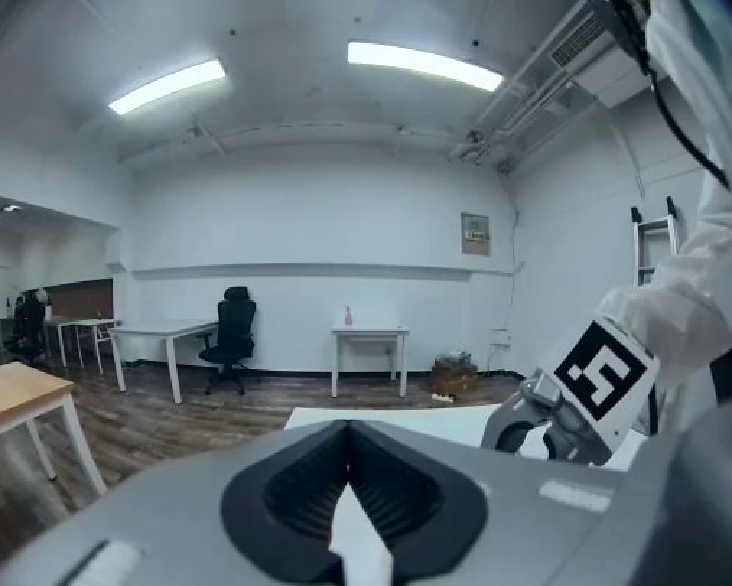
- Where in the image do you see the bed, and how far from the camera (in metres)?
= not found
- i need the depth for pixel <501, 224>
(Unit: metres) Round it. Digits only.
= 2.5
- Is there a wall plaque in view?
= yes
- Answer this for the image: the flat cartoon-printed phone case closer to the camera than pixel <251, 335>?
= not in frame
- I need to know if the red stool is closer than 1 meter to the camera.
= red stool not found
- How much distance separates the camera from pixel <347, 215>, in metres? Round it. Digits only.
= 2.4
